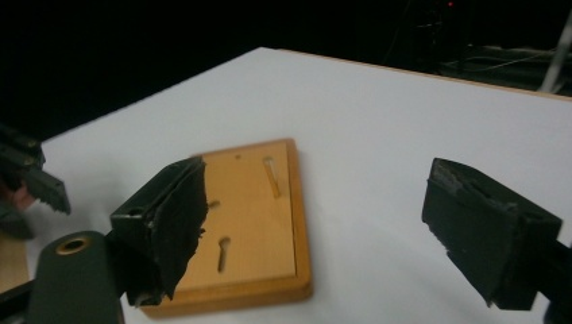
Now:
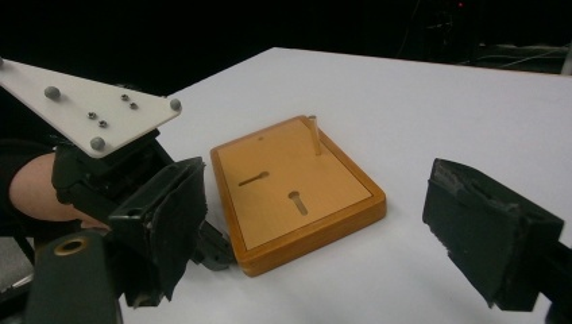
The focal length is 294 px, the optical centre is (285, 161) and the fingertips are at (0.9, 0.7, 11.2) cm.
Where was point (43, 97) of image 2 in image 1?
out of view
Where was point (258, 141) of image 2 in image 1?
[234, 159]
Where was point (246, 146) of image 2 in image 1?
[221, 162]
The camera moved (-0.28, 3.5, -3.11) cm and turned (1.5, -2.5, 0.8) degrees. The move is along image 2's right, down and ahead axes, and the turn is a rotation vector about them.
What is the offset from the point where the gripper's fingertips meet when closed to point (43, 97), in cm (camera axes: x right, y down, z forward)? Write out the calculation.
Same point in image 1: out of view, so can't triangulate
Depth by eye: about 14.9 cm
Right of the camera = (x - centre x) * depth / focal length = (43 - 285) * 14.9 / 294 = -12.3 cm
Down from the camera = (y - centre y) * depth / focal length = (97 - 161) * 14.9 / 294 = -3.2 cm
Offset = (right, down, depth) - fingertips = (-12.3, -3.2, 14.9) - (0.9, 0.7, 11.2) = (-13.2, -3.9, 3.7) cm
If I closed now, would that point be between the fingertips? no
